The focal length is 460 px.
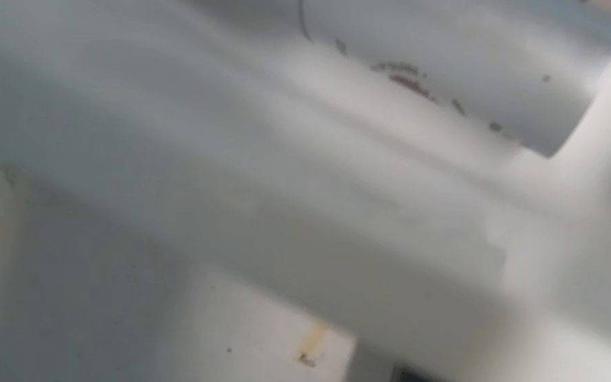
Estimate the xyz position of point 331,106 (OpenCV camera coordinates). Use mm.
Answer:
(6, -14, 90)

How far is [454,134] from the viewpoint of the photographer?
0.082 metres

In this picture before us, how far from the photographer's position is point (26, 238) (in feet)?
0.383

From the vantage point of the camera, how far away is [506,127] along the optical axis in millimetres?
66

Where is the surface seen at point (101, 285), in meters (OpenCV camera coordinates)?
(-0.043, 0.020, 0.111)

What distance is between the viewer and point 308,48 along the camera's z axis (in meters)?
0.090

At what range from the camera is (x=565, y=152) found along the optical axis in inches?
2.99

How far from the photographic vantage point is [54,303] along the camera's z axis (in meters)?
0.116

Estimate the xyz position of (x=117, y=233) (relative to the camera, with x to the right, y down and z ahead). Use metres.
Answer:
(-0.038, 0.009, 0.109)

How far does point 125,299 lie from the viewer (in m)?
0.110

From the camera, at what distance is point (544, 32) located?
61 mm

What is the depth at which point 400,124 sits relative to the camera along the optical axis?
8.5cm
